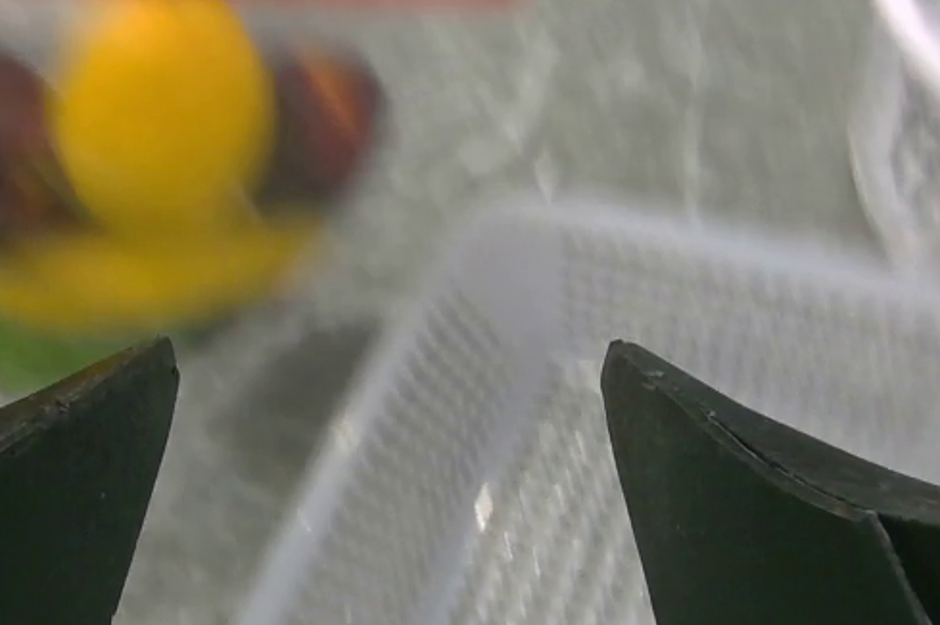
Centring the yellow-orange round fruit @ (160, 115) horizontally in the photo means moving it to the right.
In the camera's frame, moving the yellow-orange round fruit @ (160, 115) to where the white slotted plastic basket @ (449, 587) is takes 4.0 inches to the right, 8.3 inches down and 4.9 inches forward.
